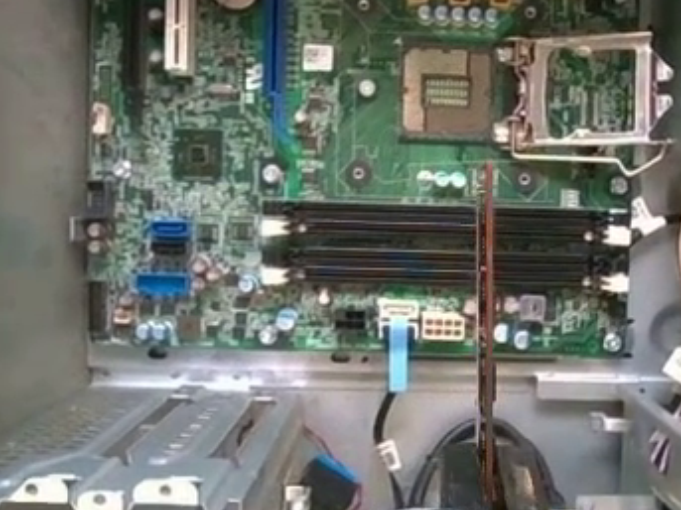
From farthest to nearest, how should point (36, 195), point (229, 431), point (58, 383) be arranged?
point (58, 383) → point (36, 195) → point (229, 431)

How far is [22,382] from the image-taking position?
1.030 ft

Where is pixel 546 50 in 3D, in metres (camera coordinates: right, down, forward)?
(0.091, -0.091, 0.339)

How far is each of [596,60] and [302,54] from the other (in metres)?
0.13

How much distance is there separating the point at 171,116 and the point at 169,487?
0.19m

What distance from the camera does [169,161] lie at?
1.191 ft

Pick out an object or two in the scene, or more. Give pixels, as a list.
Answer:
- ram (487, 348)

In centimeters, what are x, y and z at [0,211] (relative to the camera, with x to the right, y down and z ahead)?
(-12.1, -1.6, 29.6)

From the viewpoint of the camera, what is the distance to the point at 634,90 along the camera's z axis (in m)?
0.34

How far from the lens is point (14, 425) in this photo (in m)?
0.31

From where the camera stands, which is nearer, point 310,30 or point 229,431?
point 229,431

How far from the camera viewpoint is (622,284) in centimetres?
33.3

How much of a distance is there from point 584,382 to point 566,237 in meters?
0.07

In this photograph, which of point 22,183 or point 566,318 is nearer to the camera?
point 22,183

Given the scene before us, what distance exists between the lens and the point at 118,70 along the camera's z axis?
36.2 centimetres

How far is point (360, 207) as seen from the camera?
0.35 metres

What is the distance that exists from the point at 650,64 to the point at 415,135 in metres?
0.10

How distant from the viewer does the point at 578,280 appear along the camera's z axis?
346 millimetres
